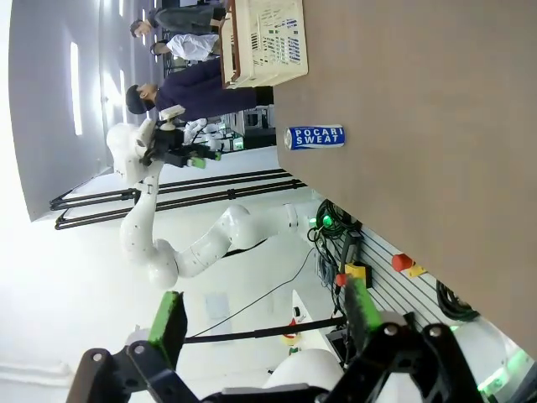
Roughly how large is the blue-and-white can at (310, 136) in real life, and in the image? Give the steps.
Physical span ≈ 14.1 cm
Edges: (283, 139), (345, 134)
Span in pixels = √((345 - 283)² + (139 - 134)²) = 62 px
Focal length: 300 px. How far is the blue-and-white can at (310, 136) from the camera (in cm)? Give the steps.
Distance = focal length × physical span / span in pixels = 300 × 14.1 / 62 = 68.2 cm
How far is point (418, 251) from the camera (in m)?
0.461
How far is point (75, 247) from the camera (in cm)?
189.1
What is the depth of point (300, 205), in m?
1.136
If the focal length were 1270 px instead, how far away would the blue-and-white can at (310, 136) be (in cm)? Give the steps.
Distance = focal length × physical span / span in pixels = 1270 × 14.1 / 62 = 288.8 cm
